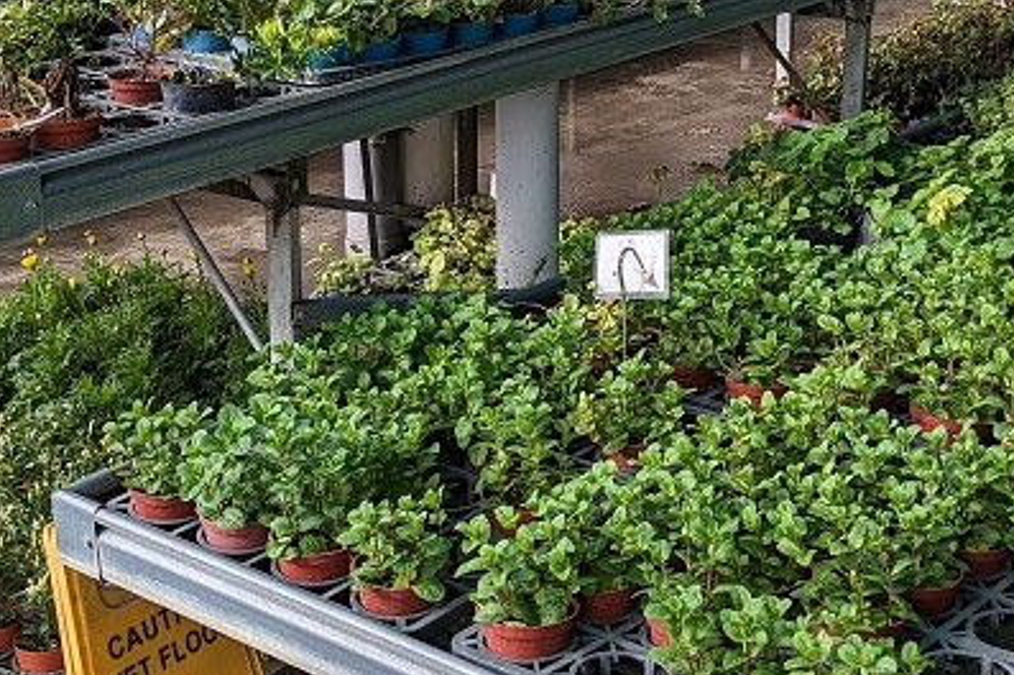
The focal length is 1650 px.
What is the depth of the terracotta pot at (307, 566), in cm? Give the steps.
Edges: (275, 574), (351, 563)
Real size ≈ 10.5 cm
Size in the image = √((351 − 275)² + (574 − 563)²) = 77 px
Distance from the camera = focal length × real size / size in the image = 1650 × 10.5 / 77 = 225.0 cm
